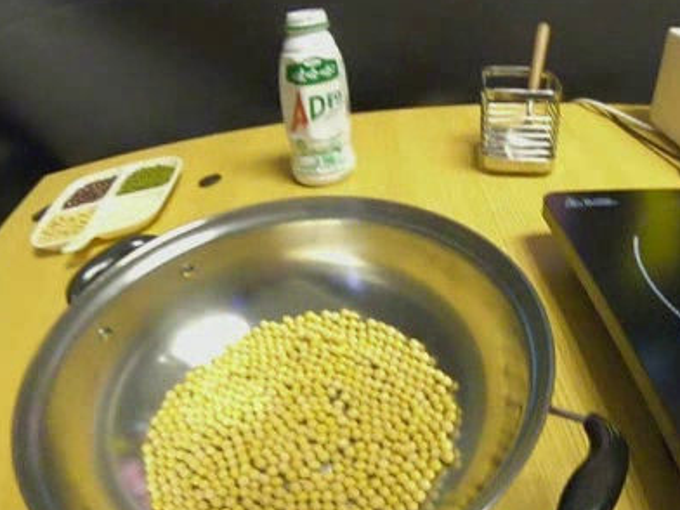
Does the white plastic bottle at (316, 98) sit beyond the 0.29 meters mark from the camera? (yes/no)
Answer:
Yes
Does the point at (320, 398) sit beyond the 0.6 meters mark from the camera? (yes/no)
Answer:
No
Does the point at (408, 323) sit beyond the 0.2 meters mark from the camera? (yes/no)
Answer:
Yes
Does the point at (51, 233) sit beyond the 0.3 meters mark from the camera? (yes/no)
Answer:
Yes
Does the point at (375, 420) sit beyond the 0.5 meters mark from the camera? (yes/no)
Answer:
No
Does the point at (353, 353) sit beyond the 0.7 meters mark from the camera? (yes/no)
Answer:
No
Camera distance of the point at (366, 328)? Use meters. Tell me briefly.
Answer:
Relative to the camera, the point at (366, 328) sits at a depth of 0.344 meters.
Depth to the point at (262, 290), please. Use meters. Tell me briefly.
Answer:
The point at (262, 290) sits 0.362 meters from the camera.
